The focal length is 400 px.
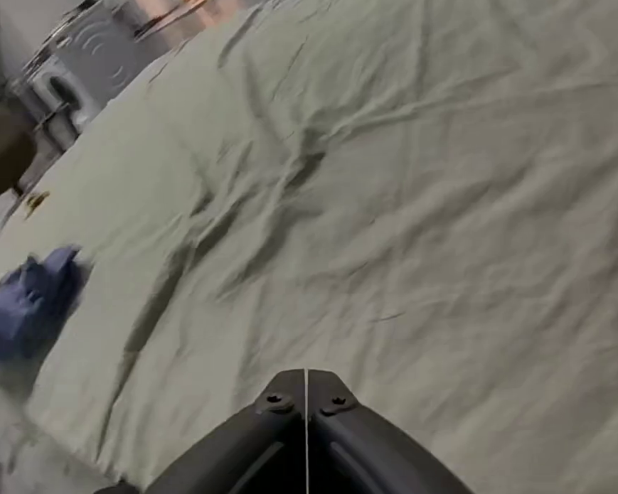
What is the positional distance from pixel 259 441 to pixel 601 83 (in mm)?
372

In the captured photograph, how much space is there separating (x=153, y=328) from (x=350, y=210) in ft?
0.69

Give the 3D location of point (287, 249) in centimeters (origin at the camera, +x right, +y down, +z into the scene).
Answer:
(-1.8, 0.3, 33.5)

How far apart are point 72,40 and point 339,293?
2.82m

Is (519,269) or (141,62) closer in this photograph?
(519,269)

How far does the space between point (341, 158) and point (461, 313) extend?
200 mm

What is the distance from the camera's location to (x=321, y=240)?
324mm

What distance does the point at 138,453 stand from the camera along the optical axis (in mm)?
276

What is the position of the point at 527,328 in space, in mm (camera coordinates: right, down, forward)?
(122, 48, 205)

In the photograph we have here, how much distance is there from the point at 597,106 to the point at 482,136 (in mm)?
105

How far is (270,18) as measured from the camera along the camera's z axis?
2.784ft

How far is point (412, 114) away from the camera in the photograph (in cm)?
36.5

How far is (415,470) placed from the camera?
67mm

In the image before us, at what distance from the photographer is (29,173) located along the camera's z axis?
1.55m

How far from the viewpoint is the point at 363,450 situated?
75mm

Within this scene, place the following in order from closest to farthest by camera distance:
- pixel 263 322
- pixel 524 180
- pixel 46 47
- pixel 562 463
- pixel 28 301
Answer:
pixel 562 463, pixel 524 180, pixel 263 322, pixel 28 301, pixel 46 47

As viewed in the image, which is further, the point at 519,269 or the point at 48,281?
the point at 48,281

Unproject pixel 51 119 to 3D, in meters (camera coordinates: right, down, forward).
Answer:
(-1.071, -0.505, 1.393)

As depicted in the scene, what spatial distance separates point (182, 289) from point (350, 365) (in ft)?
0.64

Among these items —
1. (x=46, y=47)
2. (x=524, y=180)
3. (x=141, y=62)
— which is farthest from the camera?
(x=141, y=62)

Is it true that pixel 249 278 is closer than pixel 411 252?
No

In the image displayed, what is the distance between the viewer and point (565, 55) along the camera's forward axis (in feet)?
1.02

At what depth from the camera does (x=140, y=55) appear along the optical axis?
2617mm
